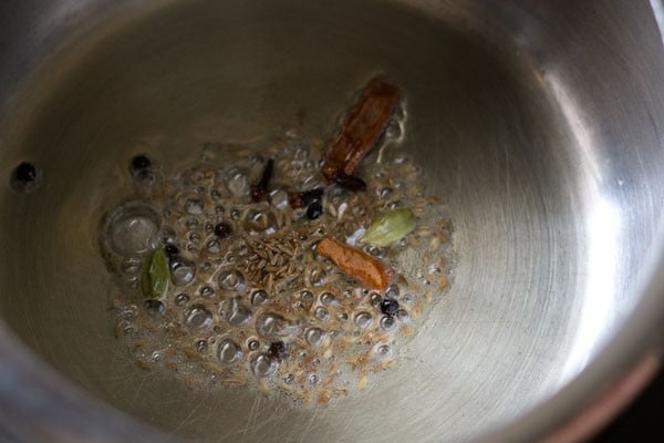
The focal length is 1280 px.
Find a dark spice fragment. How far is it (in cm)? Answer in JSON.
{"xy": [263, 183], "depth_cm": 34.3}
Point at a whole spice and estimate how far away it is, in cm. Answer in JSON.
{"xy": [361, 129], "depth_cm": 34.7}
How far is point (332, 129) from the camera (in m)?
0.35
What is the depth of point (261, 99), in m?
0.35
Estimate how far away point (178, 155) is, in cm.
34.7
